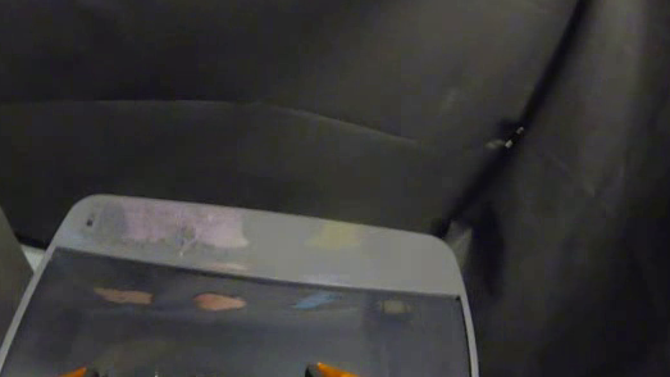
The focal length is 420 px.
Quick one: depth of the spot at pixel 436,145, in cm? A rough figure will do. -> About 87 cm.
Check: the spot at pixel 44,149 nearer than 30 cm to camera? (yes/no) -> No.
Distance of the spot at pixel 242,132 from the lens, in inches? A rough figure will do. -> About 30 in.
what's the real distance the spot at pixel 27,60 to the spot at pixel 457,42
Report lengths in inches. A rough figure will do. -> About 30 in.
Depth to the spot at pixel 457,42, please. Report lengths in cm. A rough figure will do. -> About 70 cm.
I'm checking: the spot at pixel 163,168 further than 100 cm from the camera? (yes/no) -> No.
